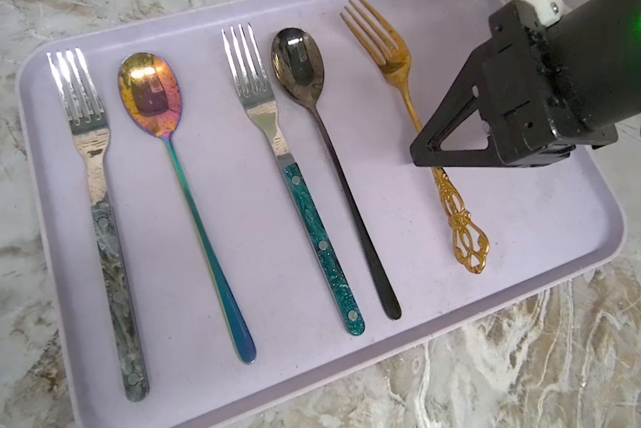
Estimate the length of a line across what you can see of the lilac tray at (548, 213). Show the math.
Physical size ≈ 27.0 cm
Edge pixels: (220, 6), (370, 364)
Apparent size = √((370 - 220)² + (364 - 6)²) = 388 px
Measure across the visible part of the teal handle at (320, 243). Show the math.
Physical size ≈ 11.5 cm
Edge pixels: (288, 164), (359, 335)
Apparent size = √((359 - 288)² + (335 - 164)²) = 185 px
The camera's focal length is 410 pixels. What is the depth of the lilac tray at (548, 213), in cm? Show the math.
Distance = focal length · physical size / apparent size = 410 · 27.0 / 388 = 28.5 cm
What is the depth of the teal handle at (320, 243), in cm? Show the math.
Distance = focal length · physical size / apparent size = 410 · 11.5 / 185 = 25.5 cm
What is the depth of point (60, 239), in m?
0.256
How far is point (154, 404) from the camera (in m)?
0.235
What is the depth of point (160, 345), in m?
0.244
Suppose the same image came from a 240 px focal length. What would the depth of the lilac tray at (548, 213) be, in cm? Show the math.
Distance = focal length · physical size / apparent size = 240 · 27.0 / 388 = 16.7 cm
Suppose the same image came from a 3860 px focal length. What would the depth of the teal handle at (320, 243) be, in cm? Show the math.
Distance = focal length · physical size / apparent size = 3860 · 11.5 / 185 = 239.9 cm
